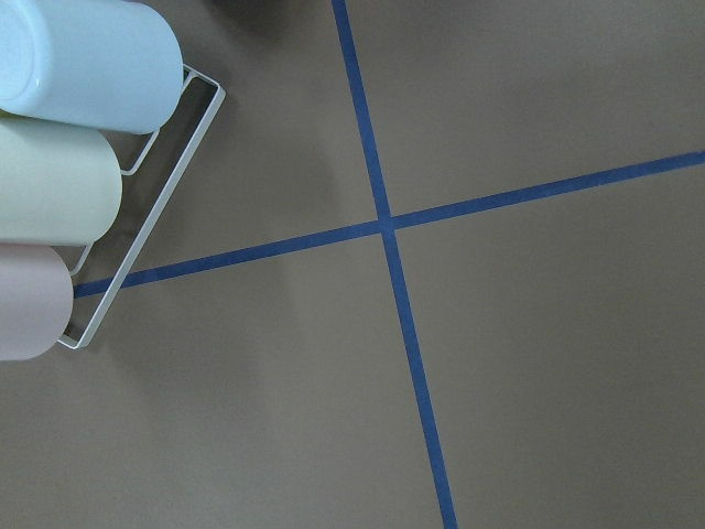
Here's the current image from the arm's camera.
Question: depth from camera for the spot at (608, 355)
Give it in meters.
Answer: 0.378 meters, roughly.

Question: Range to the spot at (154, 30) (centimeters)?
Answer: 28.8 centimeters or so.

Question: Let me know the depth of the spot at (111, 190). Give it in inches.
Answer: That's 11.9 inches.

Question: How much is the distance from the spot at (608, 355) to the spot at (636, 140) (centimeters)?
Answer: Around 16.0 centimeters.

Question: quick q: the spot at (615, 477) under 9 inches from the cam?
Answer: nope

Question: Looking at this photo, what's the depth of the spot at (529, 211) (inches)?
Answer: The depth is 15.1 inches.

